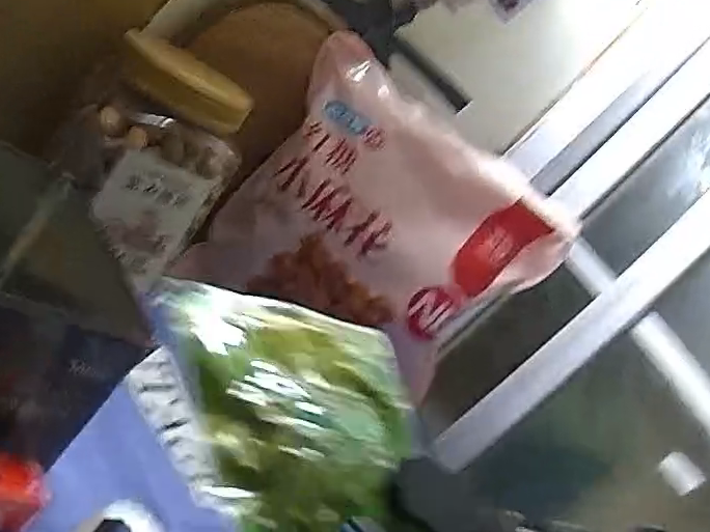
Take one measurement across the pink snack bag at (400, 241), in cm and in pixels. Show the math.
Actual size ~ 18.3 cm
Edges: (271, 156), (483, 296)
Size in the image = sqrt((483 - 271)**2 + (296 - 156)**2) = 254 px
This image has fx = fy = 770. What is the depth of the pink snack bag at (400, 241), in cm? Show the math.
Distance = focal length * actual size / size in the image = 770 * 18.3 / 254 = 55.5 cm
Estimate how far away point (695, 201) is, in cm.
64.3
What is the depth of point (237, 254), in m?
0.556
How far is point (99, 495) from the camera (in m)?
0.341
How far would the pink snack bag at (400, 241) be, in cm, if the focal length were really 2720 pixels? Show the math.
Distance = focal length * actual size / size in the image = 2720 * 18.3 / 254 = 196.0 cm
